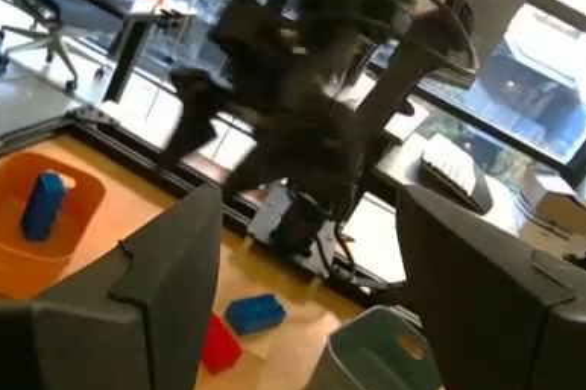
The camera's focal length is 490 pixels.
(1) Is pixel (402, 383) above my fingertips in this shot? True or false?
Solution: false
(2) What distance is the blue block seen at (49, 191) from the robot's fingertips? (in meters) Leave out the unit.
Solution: 0.446
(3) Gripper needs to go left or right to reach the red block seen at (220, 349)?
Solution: left
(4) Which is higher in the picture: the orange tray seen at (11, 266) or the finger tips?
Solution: the finger tips
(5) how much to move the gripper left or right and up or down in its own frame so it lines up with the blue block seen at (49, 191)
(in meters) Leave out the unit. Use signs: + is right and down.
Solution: (-0.225, 0.174)
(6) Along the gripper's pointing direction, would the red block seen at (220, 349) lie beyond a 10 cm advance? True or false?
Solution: true
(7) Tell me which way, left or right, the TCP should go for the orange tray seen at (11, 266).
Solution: left
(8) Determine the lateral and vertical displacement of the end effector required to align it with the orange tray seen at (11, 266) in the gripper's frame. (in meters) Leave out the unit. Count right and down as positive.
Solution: (-0.218, 0.191)
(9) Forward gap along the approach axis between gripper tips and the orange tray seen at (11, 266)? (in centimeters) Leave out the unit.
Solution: 24.4
